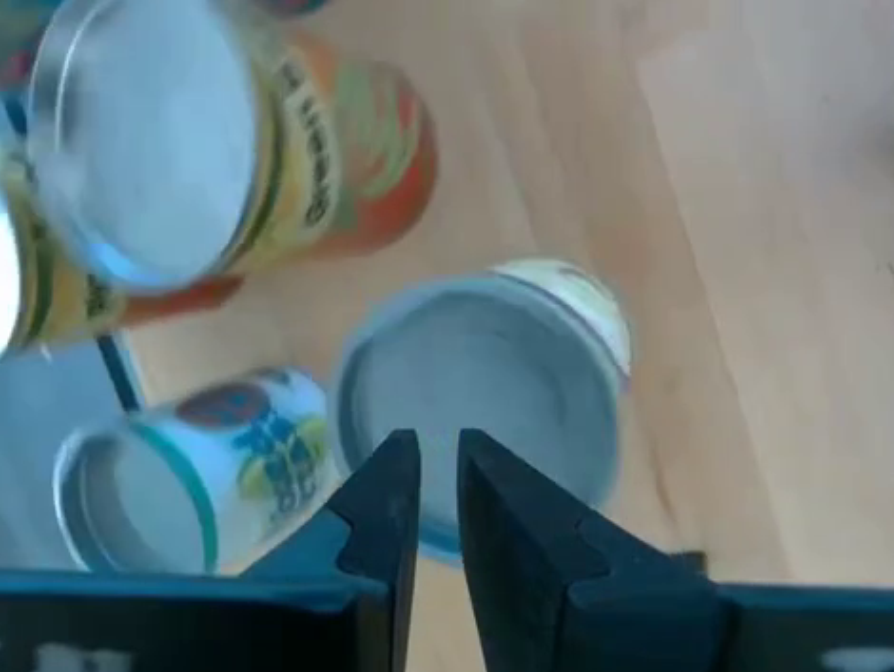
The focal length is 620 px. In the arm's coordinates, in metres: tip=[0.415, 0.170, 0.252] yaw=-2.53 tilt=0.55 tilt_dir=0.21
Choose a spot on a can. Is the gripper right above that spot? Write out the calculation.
Can: pixel (231, 143)
Where the gripper would land: (504, 409)
Offset right in the image: about -0.049 m
Offset up in the image: about 0.059 m
Image right, in the arm's axes = (cos(yaw), sin(yaw)) = (cos(-2.53), sin(-2.53)) = (-0.819, -0.574)
Image up, in the arm's axes = (-sin(yaw), cos(yaw)) = (0.574, -0.819)
Move = offset right * image right + offset up * image up = -0.049 * (-0.819, -0.574) + 0.059 * (0.574, -0.819) = (0.074, -0.020) m
Target = tip + move = (0.415, 0.170) + (0.074, -0.020) = (0.489, 0.150) m
Distance to move = sqrt(0.074^2 + (-0.020)^2) = 0.077 m
Lined up (within 0.02 m)? 0.077 >= 0.02, so no
